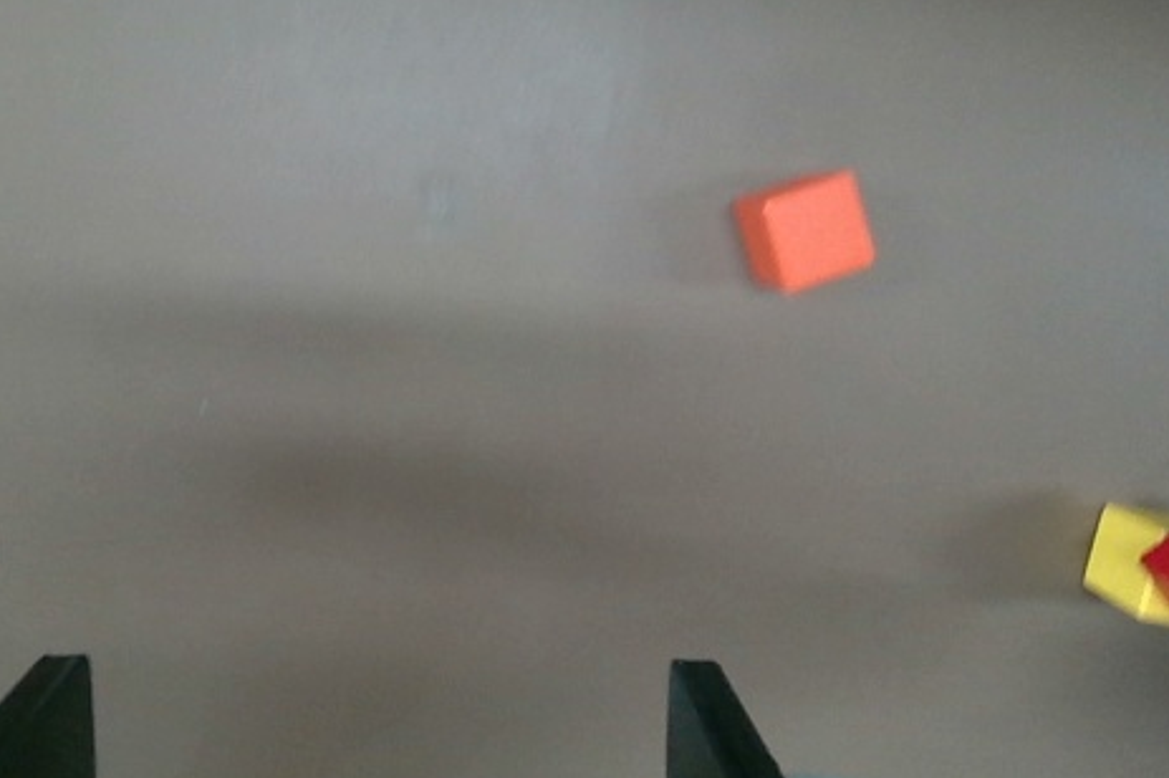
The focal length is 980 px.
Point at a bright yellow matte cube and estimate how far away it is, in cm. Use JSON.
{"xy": [1129, 529], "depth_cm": 55.9}
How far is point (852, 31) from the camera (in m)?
0.531
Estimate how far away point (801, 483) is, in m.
0.570
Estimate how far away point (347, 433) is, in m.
0.558
